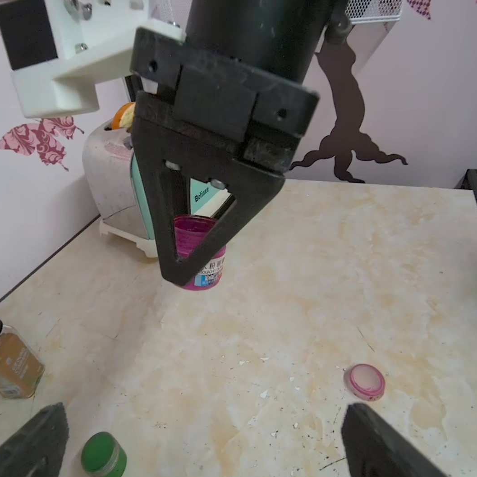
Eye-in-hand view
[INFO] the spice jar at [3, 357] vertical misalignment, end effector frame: down by 16.4 centimeters
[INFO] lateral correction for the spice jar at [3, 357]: left
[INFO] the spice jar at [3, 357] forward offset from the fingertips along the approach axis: 19.0 centimeters
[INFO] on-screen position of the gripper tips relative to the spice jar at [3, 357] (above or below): below
